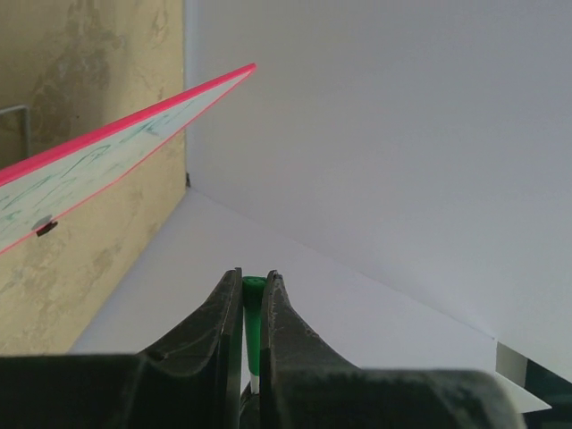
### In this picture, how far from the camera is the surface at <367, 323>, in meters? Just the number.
0.949

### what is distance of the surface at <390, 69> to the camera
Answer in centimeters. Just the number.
55.6

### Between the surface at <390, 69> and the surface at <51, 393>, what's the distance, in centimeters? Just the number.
59.5

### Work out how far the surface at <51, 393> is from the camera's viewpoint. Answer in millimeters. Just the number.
31

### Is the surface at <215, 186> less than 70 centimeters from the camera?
no

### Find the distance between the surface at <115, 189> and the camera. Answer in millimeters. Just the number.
647

